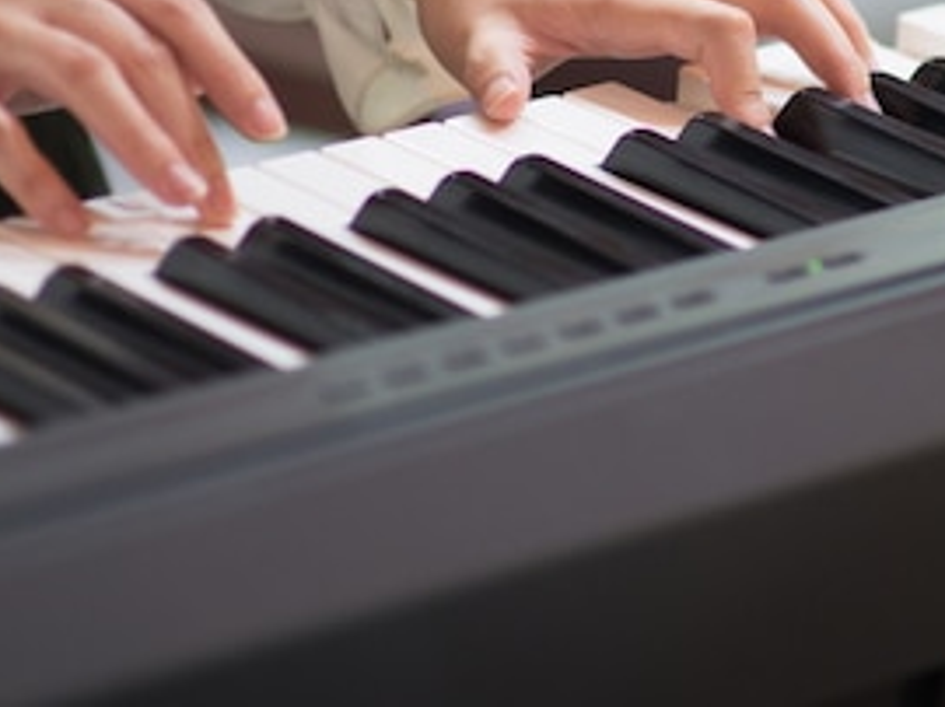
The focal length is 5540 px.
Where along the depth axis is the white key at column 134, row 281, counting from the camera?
Approx. 168.5 centimeters
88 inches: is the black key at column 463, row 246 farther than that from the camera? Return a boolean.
False
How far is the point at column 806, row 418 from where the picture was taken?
Approx. 157.9 centimeters
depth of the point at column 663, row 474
Approx. 155.1 centimeters
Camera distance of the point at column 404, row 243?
Approx. 170.1 centimeters
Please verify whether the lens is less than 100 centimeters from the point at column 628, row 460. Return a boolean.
False
